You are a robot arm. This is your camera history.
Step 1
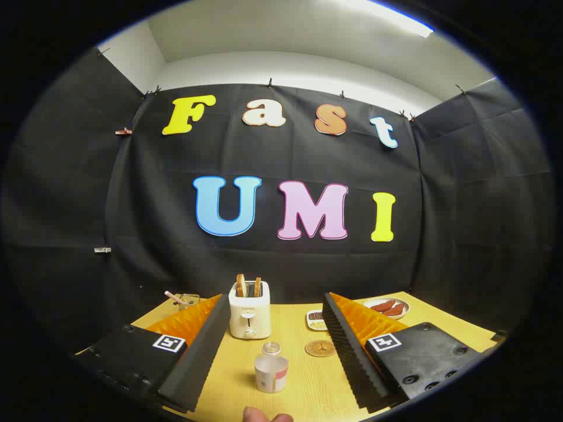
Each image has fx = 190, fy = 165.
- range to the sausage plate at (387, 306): 602 millimeters.
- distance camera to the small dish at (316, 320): 550 millimeters.
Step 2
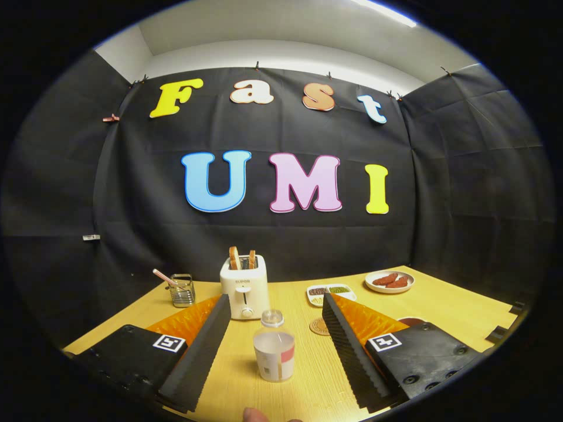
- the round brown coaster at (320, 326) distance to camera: 378 millimeters.
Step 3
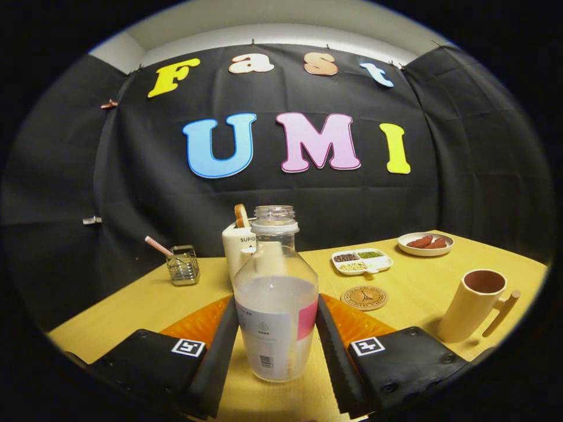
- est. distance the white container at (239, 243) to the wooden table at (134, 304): 333 millimeters.
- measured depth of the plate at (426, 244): 494 millimeters.
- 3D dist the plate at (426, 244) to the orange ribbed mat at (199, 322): 665 millimeters.
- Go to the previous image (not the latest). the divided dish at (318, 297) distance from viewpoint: 543 millimeters.
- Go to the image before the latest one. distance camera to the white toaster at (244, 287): 423 millimeters.
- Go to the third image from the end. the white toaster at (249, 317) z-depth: 420 millimeters.
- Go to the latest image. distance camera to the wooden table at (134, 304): 305 millimeters.
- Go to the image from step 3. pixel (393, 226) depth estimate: 808 millimeters.
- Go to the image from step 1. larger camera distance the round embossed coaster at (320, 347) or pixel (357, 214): Pixel (357, 214).
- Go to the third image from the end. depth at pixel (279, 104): 951 millimeters.
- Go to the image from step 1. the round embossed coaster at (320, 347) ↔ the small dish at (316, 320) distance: 175 millimeters.
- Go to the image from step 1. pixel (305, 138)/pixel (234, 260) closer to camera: Pixel (234, 260).
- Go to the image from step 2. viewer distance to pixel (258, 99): 851 millimeters.
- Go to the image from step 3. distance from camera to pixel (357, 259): 480 millimeters.
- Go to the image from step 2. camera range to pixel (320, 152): 892 millimeters.
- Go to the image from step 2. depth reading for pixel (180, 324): 83 millimeters.
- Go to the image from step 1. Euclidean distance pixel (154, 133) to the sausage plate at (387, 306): 1482 millimeters.
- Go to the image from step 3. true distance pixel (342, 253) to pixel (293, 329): 469 millimeters.
